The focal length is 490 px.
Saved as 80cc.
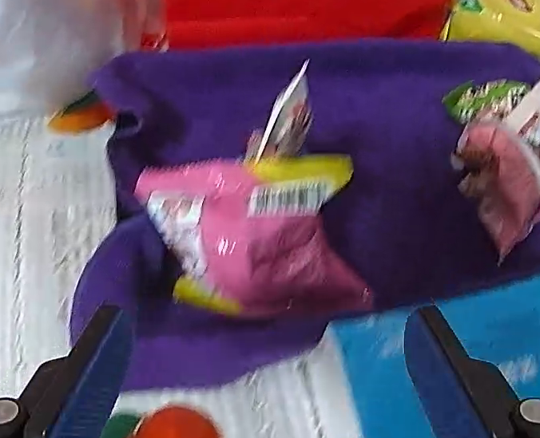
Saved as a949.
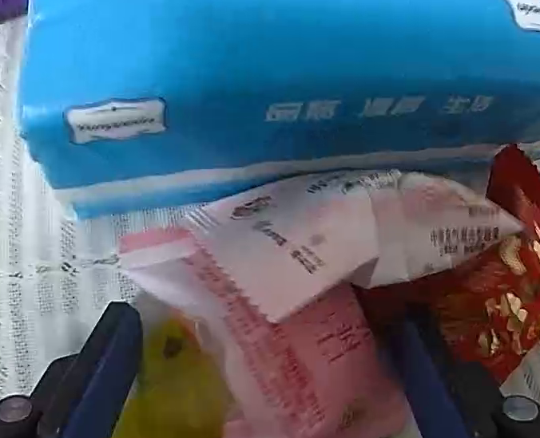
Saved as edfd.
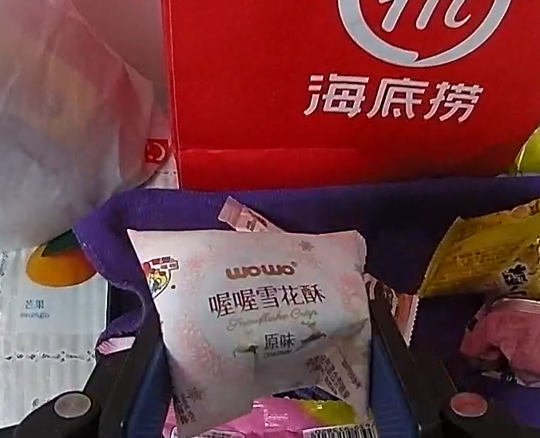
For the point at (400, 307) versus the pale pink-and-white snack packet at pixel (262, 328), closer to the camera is the pale pink-and-white snack packet at pixel (262, 328).
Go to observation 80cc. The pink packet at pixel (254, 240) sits 214 mm from the camera.
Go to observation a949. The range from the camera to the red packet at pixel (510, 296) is 116 mm.
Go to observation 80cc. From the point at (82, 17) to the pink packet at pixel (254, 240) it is 194 mm.
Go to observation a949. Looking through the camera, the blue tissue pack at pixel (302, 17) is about 95 mm away.
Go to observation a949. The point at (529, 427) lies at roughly 69 mm from the camera.
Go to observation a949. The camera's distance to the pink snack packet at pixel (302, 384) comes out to 100 mm.
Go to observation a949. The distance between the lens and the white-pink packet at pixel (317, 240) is 99 mm.
